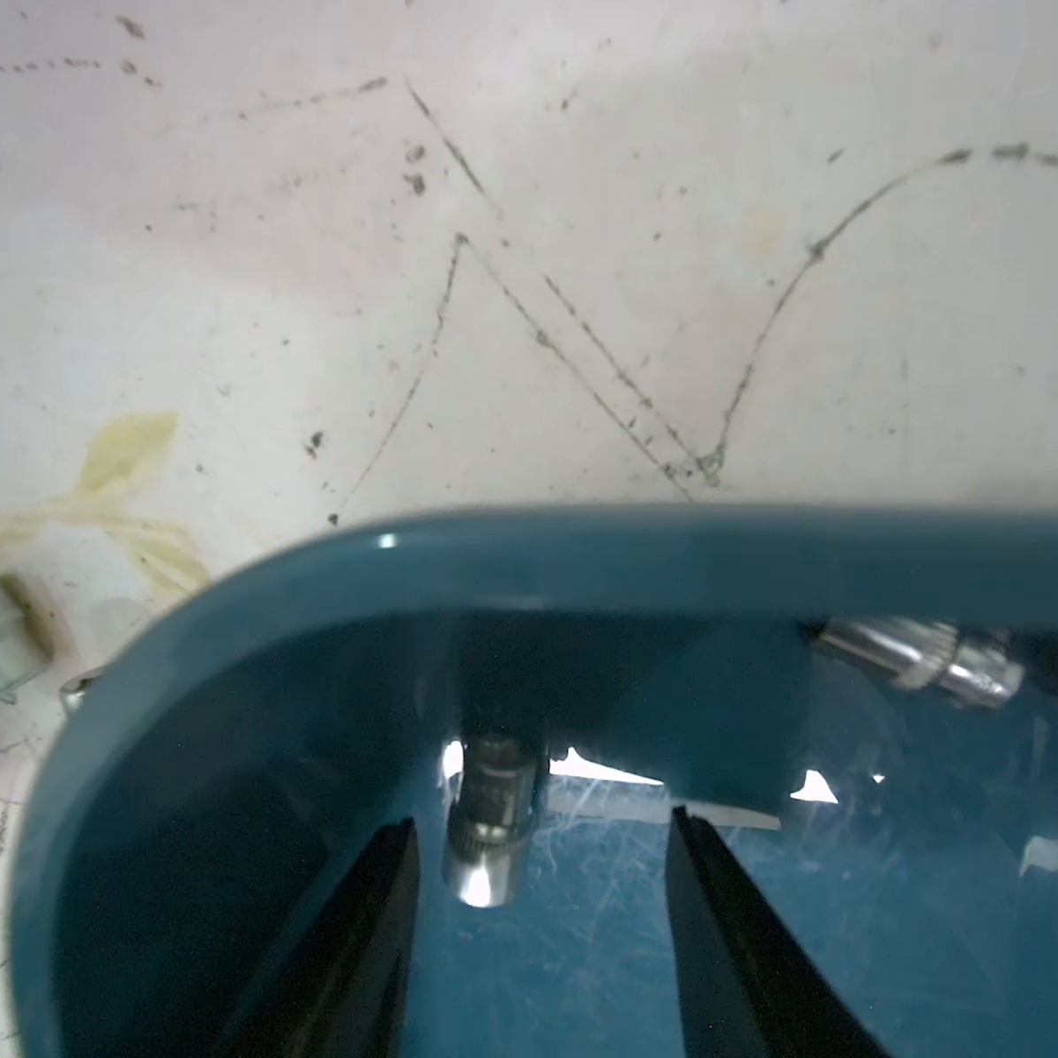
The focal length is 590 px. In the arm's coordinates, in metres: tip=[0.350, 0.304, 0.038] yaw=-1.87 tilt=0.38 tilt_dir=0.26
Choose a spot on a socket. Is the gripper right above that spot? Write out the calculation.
Socket: pixel (489, 825)
Where the gripper would land: (557, 792)
Error right in the picture ~ -0.012 m
Error up in the picture ~ -0.006 m
Picture right, in the arm's axes = (cos(yaw), sin(yaw)) = (cos(-1.87), sin(-1.87)) = (-0.295, -0.956)
Picture up, in the arm's axes = (-sin(yaw), cos(yaw)) = (0.956, -0.295)
Move = error right * picture right + error up * picture up = -0.012 * (-0.295, -0.956) + (-0.006) * (0.956, -0.295) = (-0.002, 0.013) m
Target = tip + move = (0.350, 0.304) + (-0.002, 0.013) = (0.348, 0.317) m
Length of the move = sqrt((-0.002)**2 + 0.013**2) = 0.013 m
Lined up (within 0.02 m)? 0.013 < 0.02, so yes
